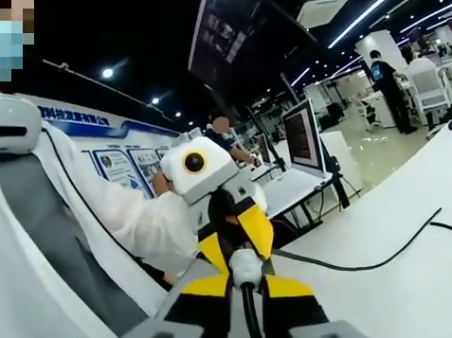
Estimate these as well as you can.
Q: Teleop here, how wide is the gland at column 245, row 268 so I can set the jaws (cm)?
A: My estimate is 2.1 cm.
